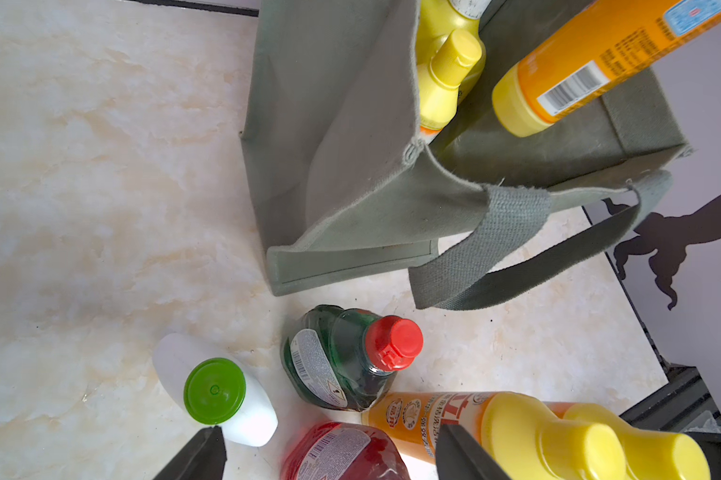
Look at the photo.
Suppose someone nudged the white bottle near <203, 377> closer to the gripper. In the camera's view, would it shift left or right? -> right
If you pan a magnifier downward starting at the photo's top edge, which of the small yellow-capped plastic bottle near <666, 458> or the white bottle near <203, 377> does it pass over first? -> the white bottle
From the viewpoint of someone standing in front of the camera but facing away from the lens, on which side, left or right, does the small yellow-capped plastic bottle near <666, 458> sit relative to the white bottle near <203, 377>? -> right
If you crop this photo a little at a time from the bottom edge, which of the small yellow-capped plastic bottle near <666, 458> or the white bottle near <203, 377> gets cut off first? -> the small yellow-capped plastic bottle
